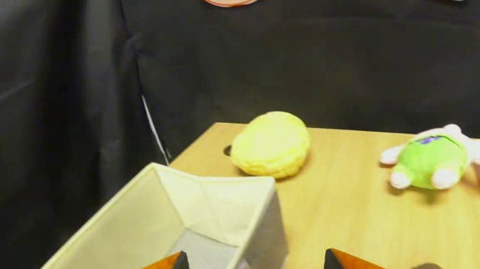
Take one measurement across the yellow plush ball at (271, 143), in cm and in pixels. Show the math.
Actual size ≈ 14.8 cm
Opposite edges: (233, 138), (310, 150)
Size in pixels = √((310 − 233)² + (150 − 138)²) = 78 px
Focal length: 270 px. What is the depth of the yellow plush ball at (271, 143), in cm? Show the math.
Distance from the camera = focal length × actual size / size in pixels = 270 × 14.8 / 78 = 51.2 cm
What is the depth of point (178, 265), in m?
0.124
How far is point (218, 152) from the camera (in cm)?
68.1
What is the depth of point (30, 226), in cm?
54.0
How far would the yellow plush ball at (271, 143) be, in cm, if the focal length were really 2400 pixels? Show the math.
Distance from the camera = focal length × actual size / size in pixels = 2400 × 14.8 / 78 = 455.4 cm
